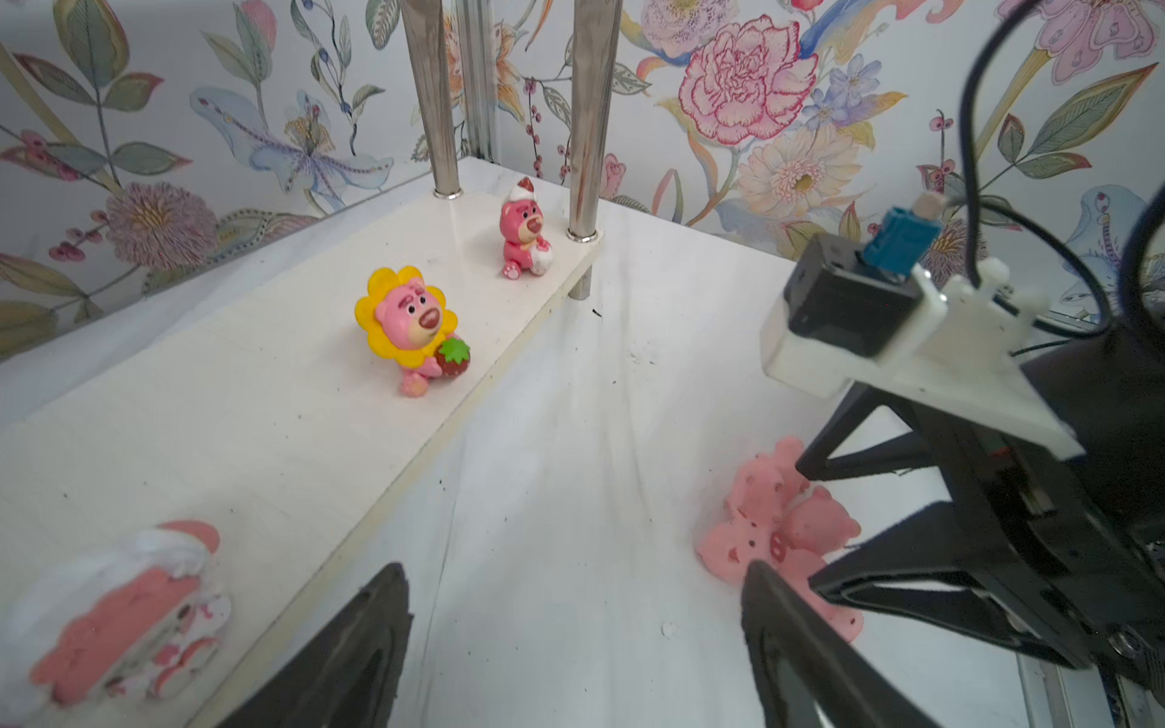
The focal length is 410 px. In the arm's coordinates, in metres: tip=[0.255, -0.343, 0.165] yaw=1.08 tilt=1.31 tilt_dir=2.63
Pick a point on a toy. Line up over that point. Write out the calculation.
Toy: at (406, 320)
Where the gripper would land: (552, 722)
Offset right in the picture ≈ -0.087 m
Offset up in the picture ≈ 0.142 m
Picture right, in the arm's axes = (cos(yaw), sin(yaw)) = (cos(1.08), sin(1.08)) = (0.471, 0.882)
Picture up, in the arm's axes = (-sin(yaw), cos(yaw)) = (-0.882, 0.471)
Move = offset right × picture right + offset up × picture up = -0.087 × (0.471, 0.882) + 0.142 × (-0.882, 0.471) = (-0.166, -0.010) m
Goal = tip + move = (0.255, -0.343) + (-0.166, -0.010) = (0.089, -0.353) m
Distance to move = √((-0.166)² + (-0.010)²) = 0.166 m
Lined up to begin with (within 0.02 m)? 0.166 ≥ 0.02, so no
